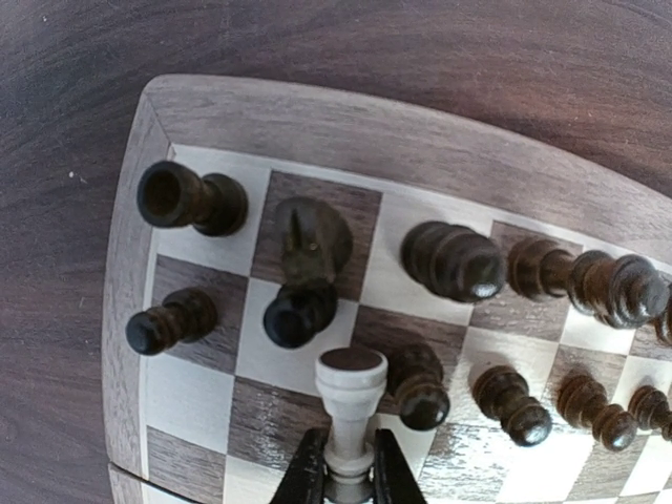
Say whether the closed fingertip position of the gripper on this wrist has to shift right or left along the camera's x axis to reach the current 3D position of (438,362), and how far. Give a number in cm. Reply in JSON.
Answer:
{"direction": "right", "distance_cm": 2.3}

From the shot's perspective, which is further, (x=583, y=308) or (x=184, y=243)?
(x=184, y=243)

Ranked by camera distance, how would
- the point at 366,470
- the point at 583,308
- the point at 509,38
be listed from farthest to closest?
1. the point at 509,38
2. the point at 366,470
3. the point at 583,308

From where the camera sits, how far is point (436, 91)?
4.36 inches

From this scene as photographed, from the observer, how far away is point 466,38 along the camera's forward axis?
10.8 centimetres

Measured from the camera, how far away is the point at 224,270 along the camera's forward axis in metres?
0.094

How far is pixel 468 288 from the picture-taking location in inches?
1.98

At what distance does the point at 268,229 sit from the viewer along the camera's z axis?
0.093 metres

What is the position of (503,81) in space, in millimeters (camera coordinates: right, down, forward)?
(57, -66, 109)

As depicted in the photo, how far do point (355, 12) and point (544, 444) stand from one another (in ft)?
0.544

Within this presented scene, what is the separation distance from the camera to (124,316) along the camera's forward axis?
97 millimetres

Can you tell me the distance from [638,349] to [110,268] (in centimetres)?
17.6

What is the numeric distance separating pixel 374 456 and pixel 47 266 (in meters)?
0.162

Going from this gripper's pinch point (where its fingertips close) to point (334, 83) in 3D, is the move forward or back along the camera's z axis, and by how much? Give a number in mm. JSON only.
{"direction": "forward", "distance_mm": 20}

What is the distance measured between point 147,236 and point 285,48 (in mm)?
82

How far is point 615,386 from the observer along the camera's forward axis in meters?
0.090

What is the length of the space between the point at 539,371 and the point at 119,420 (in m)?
0.142

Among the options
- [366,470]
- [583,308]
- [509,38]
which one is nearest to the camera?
[583,308]

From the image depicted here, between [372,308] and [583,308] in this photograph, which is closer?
[583,308]

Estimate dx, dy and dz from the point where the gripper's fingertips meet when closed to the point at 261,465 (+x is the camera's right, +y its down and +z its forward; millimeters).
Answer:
(-28, 12, 5)

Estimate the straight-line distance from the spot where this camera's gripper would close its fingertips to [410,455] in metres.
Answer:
0.019

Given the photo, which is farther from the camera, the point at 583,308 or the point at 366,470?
the point at 366,470

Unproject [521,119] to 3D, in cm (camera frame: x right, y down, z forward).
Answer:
(6.3, -5.1, 11.0)

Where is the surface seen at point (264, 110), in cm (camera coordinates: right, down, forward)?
(-2.3, -4.2, 9.1)

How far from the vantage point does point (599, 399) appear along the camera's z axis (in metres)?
0.078

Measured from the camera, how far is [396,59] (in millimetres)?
111

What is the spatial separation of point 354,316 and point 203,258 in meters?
0.045
